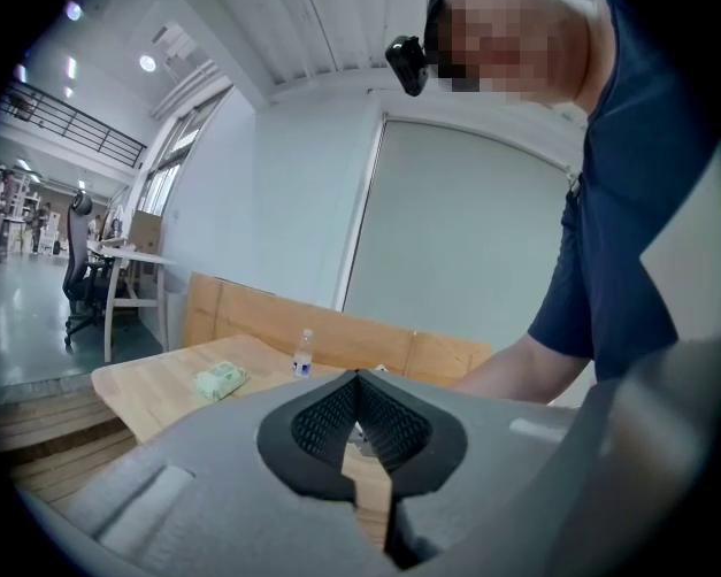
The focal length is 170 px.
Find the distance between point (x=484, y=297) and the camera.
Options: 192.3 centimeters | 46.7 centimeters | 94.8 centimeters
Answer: 94.8 centimeters
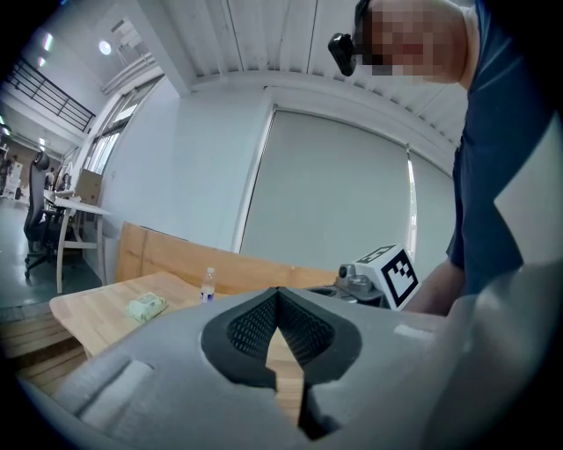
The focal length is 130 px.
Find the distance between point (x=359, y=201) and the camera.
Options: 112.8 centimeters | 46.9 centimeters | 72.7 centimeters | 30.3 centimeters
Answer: 112.8 centimeters
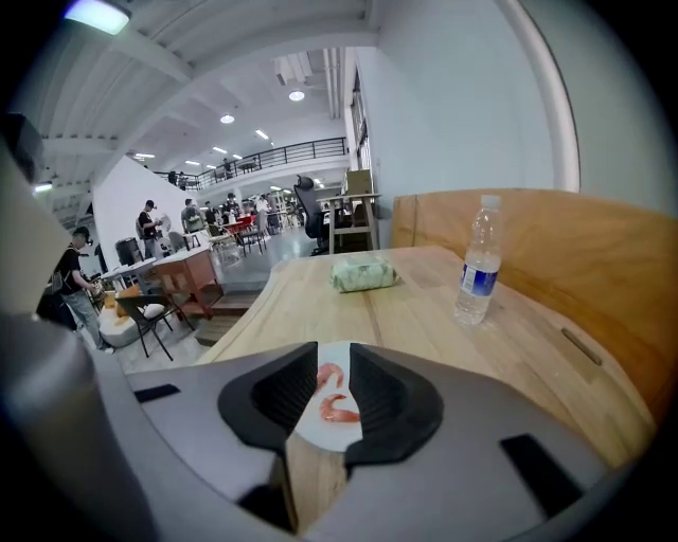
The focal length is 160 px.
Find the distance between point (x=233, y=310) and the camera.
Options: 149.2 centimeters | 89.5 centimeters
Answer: 149.2 centimeters
